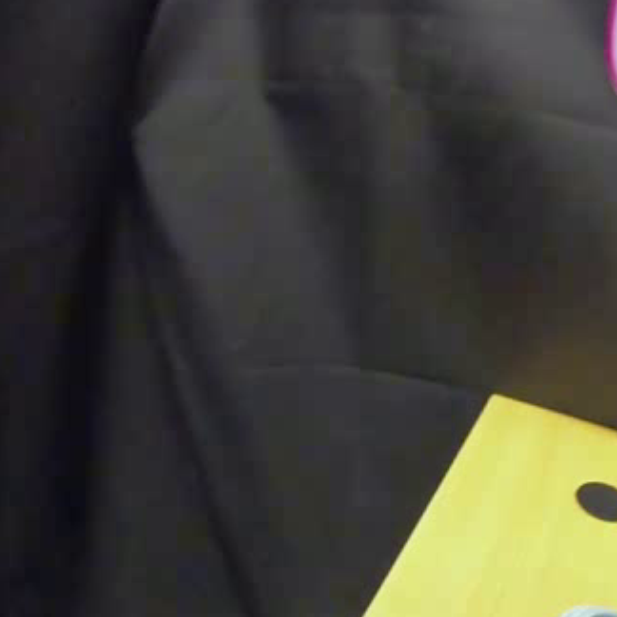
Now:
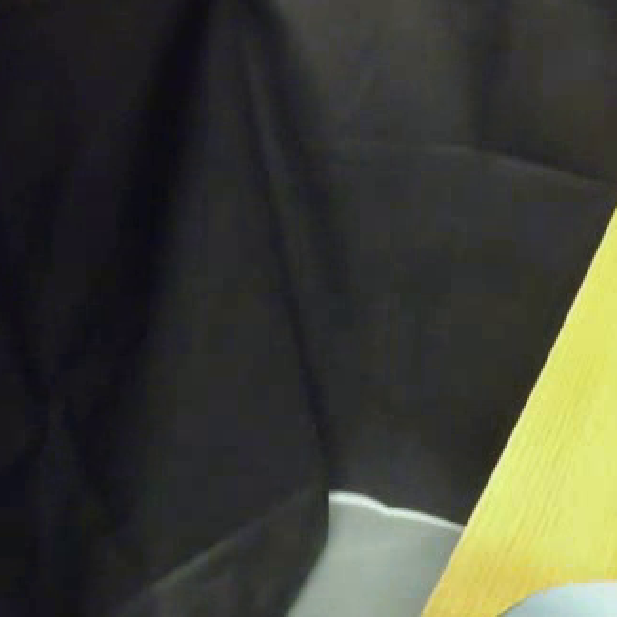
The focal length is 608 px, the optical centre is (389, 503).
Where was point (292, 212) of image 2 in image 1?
[206, 428]
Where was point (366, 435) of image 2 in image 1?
[293, 616]
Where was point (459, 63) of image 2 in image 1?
[329, 290]
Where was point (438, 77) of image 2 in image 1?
[313, 303]
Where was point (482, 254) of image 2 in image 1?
[372, 459]
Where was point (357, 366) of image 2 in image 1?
[282, 555]
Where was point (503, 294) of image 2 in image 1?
[396, 492]
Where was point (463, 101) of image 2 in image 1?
[337, 325]
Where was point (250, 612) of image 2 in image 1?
out of view
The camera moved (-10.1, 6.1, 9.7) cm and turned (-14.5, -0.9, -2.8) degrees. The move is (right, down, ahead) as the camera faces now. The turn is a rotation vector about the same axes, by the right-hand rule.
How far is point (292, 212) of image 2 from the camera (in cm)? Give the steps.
Same point in image 1: (206, 428)
Lens distortion: too large to triangulate
Estimated depth: about 58.9 cm
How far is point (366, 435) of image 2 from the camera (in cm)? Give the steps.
Same point in image 1: (293, 616)
Lens distortion: too large to triangulate
Estimated depth: about 91.1 cm
